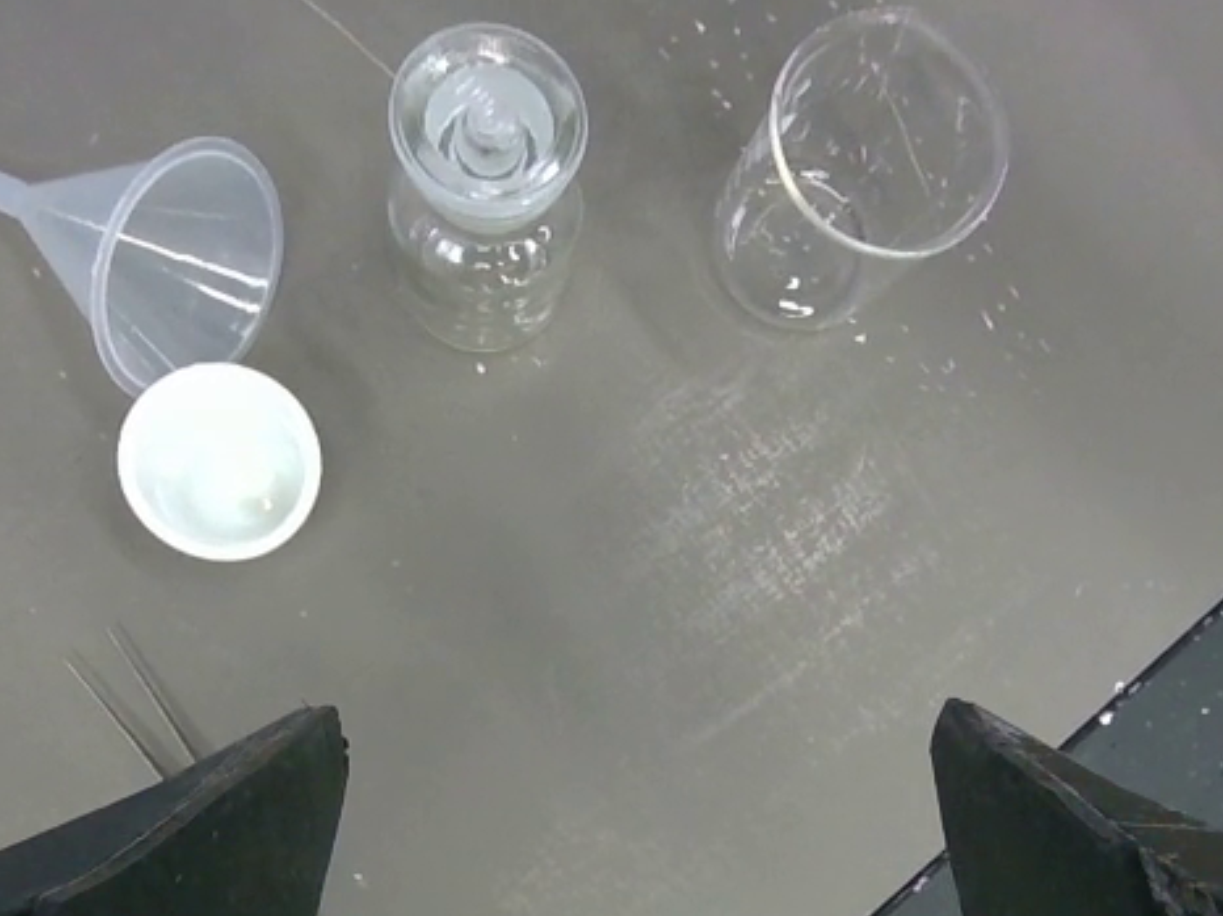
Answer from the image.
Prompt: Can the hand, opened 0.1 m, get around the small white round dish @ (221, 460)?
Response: Yes.

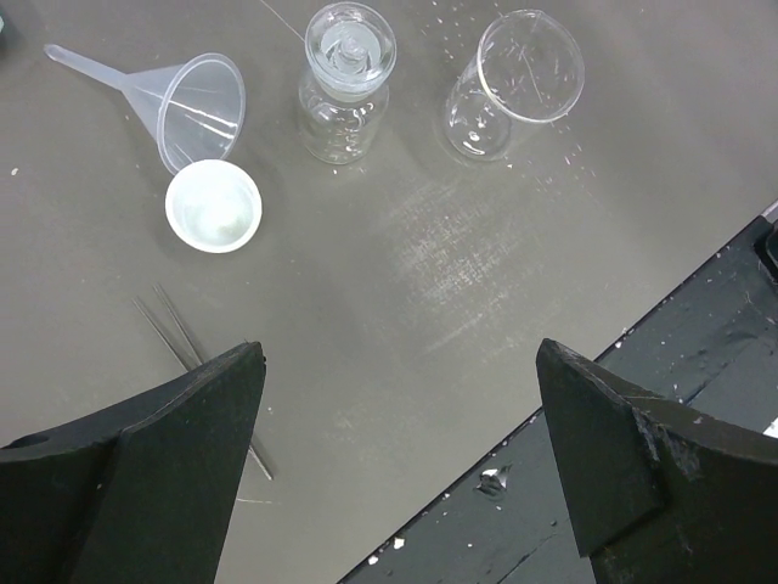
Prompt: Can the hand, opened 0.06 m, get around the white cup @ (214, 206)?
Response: Yes.

